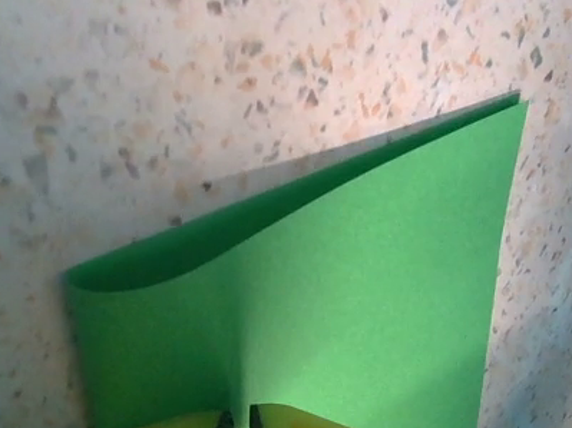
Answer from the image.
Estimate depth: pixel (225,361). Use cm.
Approximately 8.7 cm.
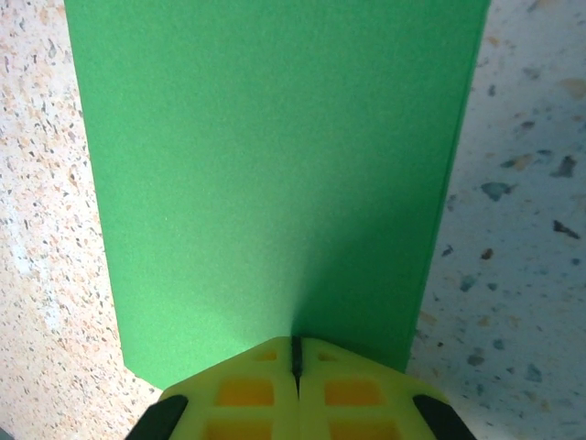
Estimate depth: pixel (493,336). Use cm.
Approximately 6.8 cm.
